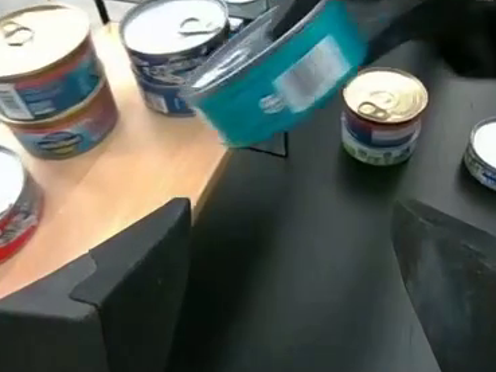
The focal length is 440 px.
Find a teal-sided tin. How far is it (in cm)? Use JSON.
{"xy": [266, 79], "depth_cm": 17.1}
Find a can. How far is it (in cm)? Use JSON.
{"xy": [30, 59], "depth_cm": 27.7}
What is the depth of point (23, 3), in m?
2.538
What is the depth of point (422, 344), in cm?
35.8
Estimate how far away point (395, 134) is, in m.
0.448
